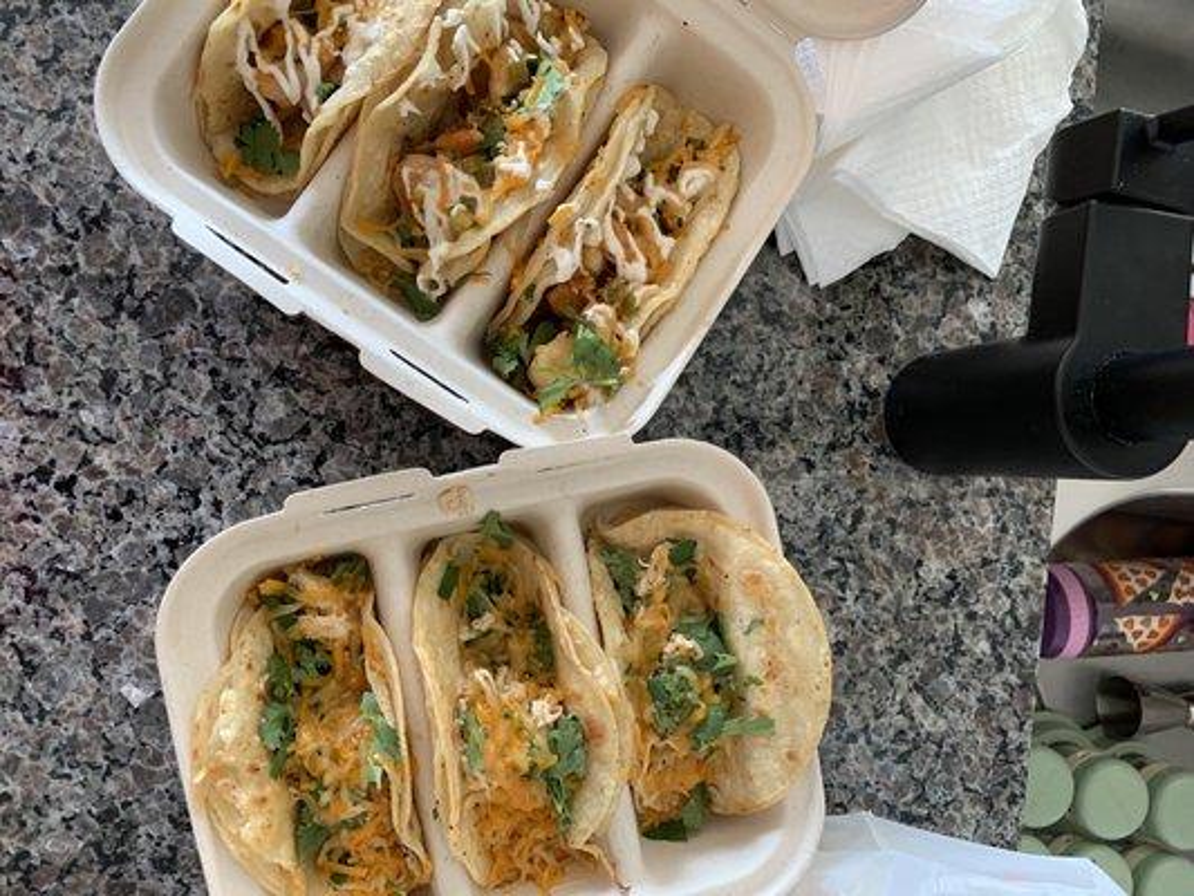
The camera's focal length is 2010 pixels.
width of the shrimp taco at <514, 711> in scene:
0.066m
the shrimp taco at <514, 711> span:
0.129m
which farther the green round object at <1047, 787> or the shrimp taco at <514, 711>:
the green round object
max dimension of the purple object at <1067, 614>:
0.043m
